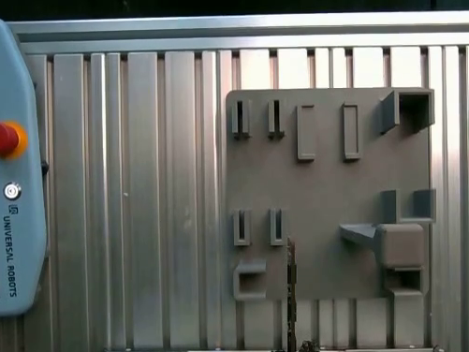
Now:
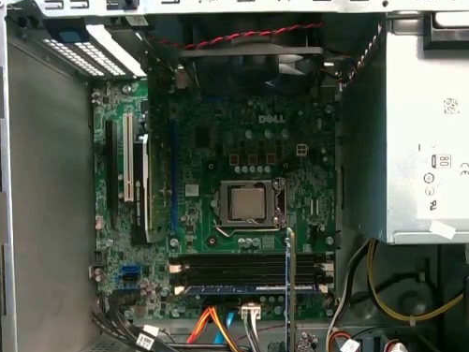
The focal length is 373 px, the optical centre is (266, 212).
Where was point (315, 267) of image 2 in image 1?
out of view
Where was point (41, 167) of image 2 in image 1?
out of view
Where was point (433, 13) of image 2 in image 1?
out of view
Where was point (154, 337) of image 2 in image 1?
out of view
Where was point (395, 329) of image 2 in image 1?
out of view
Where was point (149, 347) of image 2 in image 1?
out of view
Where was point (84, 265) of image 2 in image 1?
out of view
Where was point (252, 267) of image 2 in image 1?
out of view
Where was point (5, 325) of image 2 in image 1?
out of view
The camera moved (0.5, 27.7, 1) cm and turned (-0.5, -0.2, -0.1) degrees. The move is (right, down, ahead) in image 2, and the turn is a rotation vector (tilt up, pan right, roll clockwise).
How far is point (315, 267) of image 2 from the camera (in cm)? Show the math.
Same point in image 1: out of view, so can't triangulate
Estimated depth ≈ 36.4 cm
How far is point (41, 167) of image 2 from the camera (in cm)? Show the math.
Same point in image 1: out of view, so can't triangulate
Estimated depth ≈ 29.8 cm
